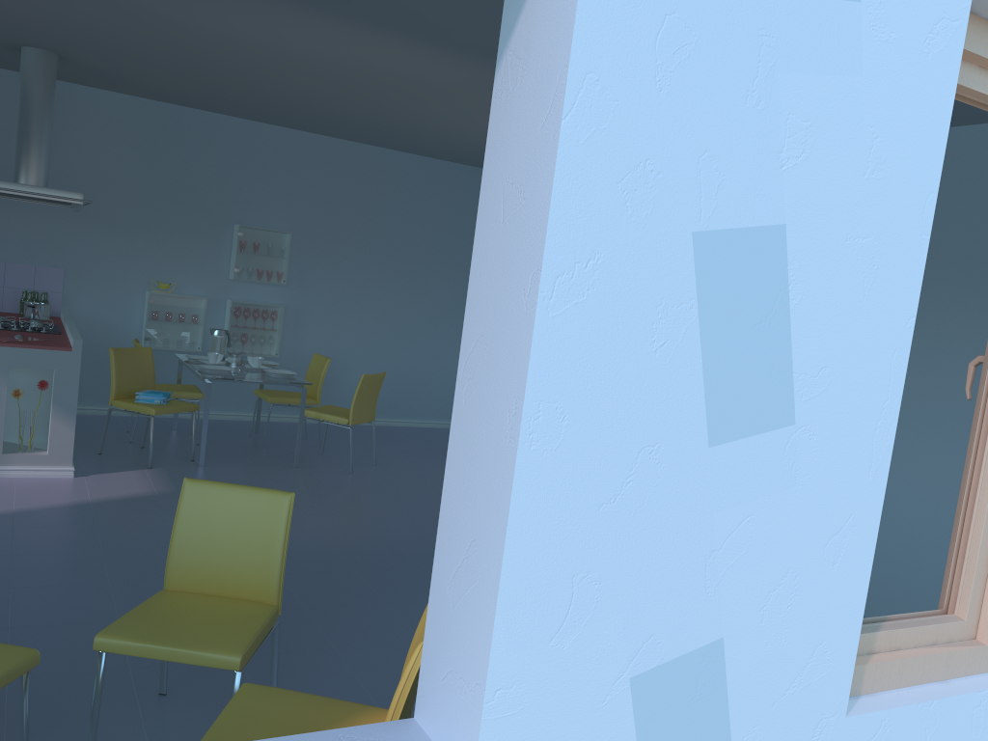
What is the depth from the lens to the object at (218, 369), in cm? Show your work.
Edges: (197, 367), (238, 370)
Actual size parallel to the image plane ~ 28.3 cm
Size in pixels = sqrt((238 - 197)**2 + (370 - 367)**2) = 41 px
Focal length ~ 860 px
Distance from the camera = focal length * actual size / size in pixels = 860 * 28.3 / 41 = 593.6 cm
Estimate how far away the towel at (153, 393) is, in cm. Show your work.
Edges: (135, 392), (171, 395)
Actual size parallel to the image plane ~ 23.3 cm
Size in pixels = sqrt((171 - 135)**2 + (395 - 392)**2) = 36 px
Distance from the camera = focal length * actual size / size in pixels = 860 * 23.3 / 36 = 556.6 cm
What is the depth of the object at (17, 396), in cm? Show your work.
Edges: (20, 389), (20, 450)
Actual size parallel to the image plane ~ 34.8 cm
Size in pixels = 450 - 389 = 61 px
Distance from the camera = focal length * actual size / size in pixels = 860 * 34.8 / 61 = 490.6 cm
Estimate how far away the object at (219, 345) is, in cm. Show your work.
Edges: (222, 329), (220, 360)
Actual size parallel to the image plane ~ 24.4 cm
Size in pixels = sqrt((222 - 220)**2 + (360 - 329)**2) = 31 px
Distance from the camera = focal length * actual size / size in pixels = 860 * 24.4 / 31 = 676.9 cm
